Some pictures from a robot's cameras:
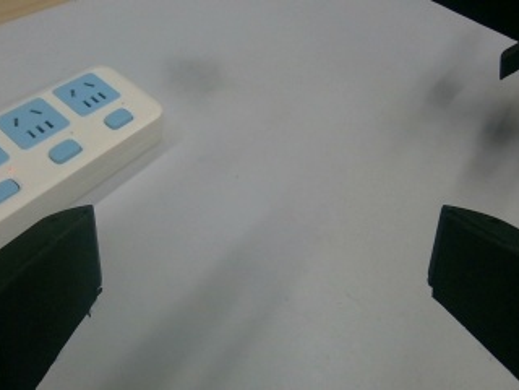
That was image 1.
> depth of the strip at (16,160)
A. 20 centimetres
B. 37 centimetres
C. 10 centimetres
A.
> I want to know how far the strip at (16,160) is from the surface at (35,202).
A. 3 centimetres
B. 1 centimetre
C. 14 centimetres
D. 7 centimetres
A.
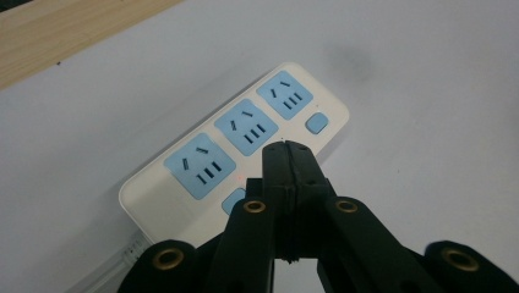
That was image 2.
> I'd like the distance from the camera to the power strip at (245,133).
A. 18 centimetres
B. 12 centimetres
A.
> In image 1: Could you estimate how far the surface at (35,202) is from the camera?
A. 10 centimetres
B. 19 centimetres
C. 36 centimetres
B.
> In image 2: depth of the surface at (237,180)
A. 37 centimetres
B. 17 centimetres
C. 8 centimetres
B.
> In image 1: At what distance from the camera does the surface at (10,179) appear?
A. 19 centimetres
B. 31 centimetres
A.
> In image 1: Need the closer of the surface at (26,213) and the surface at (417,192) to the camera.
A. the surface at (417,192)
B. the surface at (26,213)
B.
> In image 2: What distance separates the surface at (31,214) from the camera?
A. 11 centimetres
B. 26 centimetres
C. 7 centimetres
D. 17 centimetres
D.
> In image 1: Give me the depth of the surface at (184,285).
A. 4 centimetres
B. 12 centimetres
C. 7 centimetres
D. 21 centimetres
D.
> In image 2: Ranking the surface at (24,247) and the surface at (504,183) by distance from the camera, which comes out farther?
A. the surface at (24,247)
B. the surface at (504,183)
B.
